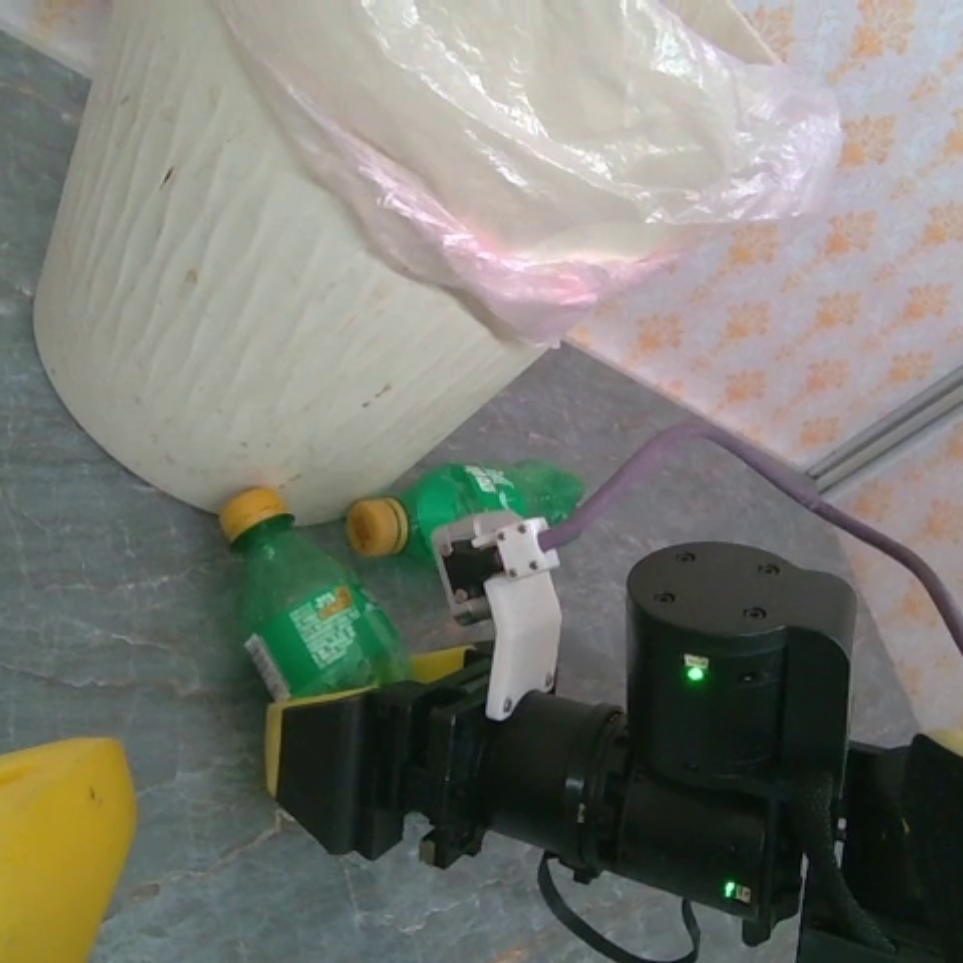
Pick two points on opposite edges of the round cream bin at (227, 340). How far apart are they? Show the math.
Real size ≈ 20.1 cm
Edges: (78, 141), (394, 477)
Size in the image = √((394 − 78)² + (477 − 141)²) = 461 px
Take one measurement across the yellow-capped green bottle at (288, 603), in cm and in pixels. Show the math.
Real size ≈ 5.2 cm
Edges: (242, 627), (350, 573)
Size in the image = √((350 − 242)² + (627 − 573)²) = 121 px
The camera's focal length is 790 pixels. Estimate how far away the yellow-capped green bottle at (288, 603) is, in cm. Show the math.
Depth = focal length × real size ÷ size in the image = 790 × 5.2 ÷ 121 = 34.0 cm
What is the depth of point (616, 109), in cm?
22.6
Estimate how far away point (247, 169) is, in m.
0.261
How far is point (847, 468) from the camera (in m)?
0.976
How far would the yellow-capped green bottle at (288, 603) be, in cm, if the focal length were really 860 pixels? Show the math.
Depth = focal length × real size ÷ size in the image = 860 × 5.2 ÷ 121 = 37.0 cm
